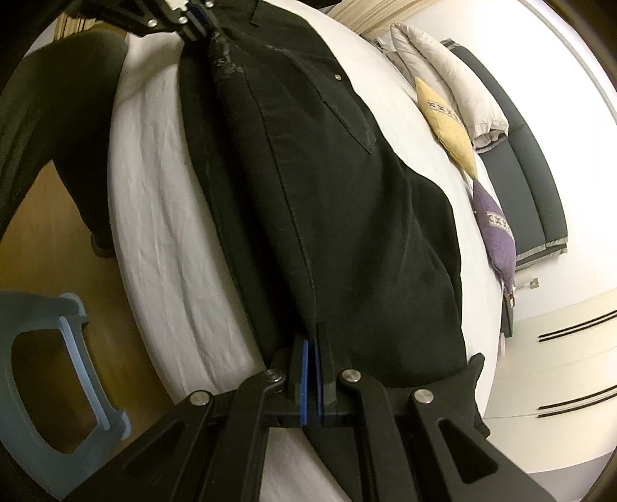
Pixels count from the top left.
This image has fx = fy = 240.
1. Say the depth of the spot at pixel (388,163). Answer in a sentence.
The range from the camera to the spot at pixel (388,163) is 0.215 metres.
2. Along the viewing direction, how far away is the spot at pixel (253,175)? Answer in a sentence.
The spot at pixel (253,175) sits 0.128 metres from the camera.
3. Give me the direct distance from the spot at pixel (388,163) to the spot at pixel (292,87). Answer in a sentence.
The 3D distance between the spot at pixel (388,163) and the spot at pixel (292,87) comes to 0.120 metres.
